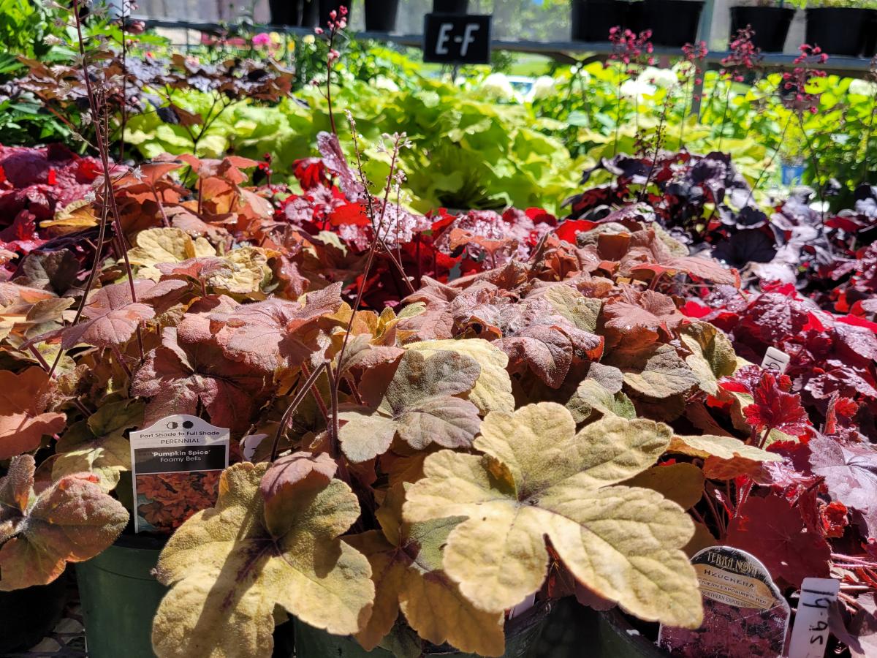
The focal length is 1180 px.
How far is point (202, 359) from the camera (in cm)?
120.7
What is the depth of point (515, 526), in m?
1.015
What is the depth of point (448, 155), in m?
2.263
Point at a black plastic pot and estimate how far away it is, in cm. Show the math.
Location: (764, 25)
Edge pixels: (731, 17), (788, 31)
Apparent size = √((788 − 731)² + (31 − 17)²) = 59 px
Real size ≈ 17.2 cm
Distance = focal length × real size / apparent size = 1180 × 17.2 / 59 = 344.0 cm
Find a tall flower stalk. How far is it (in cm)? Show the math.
Location: (628, 66)
Edge pixels: (617, 153), (631, 31)
Apparent size = √((631 − 617)² + (153 − 31)²) = 123 px
Real size ≈ 22.2 cm
Distance = focal length × real size / apparent size = 1180 × 22.2 / 123 = 213.0 cm
